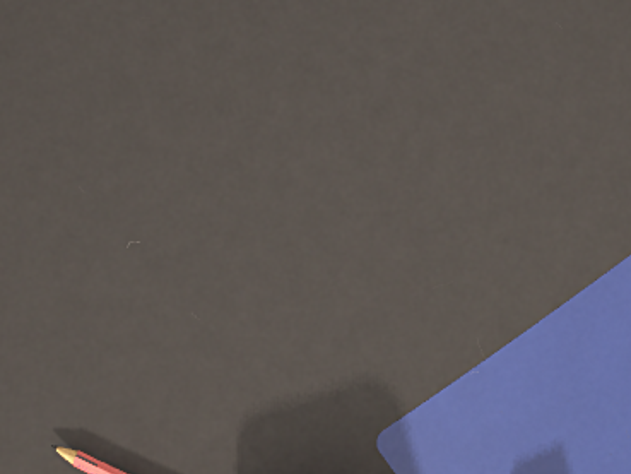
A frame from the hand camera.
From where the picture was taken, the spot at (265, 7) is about 0.394m away.
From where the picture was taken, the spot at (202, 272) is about 0.387m away.
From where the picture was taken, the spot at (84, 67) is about 0.388m away.
